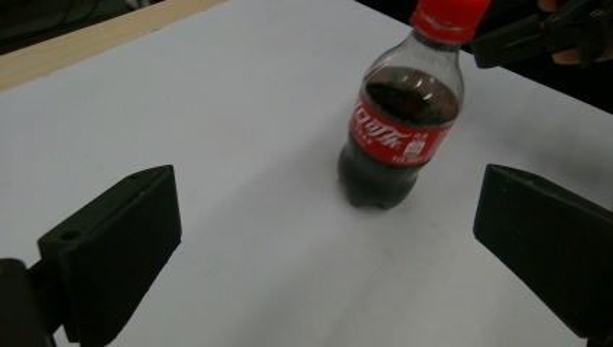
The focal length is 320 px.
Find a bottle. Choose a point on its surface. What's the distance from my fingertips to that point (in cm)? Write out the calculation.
Where the fingertips would meet: pixel (333, 194), depth ≈ 11.4 cm
Bottle: pixel (411, 90), depth ≈ 18.5 cm
Forward = object depth - fingertip depth = 18.5 - 11.4 = 7.1 cm
Right of the fingertips ≈ 5.2 cm
Down from the fingertips ≈ -5.7 cm
Distance = sqrt(forward^2 + right^2 + down^2) = sqrt(7.1^2 + 5.2^2 + (-5.7)^2) = 10.5 cm
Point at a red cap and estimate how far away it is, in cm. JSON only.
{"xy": [447, 18], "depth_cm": 16.5}
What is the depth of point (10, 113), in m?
0.28
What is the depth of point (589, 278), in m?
0.07
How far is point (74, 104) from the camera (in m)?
0.29
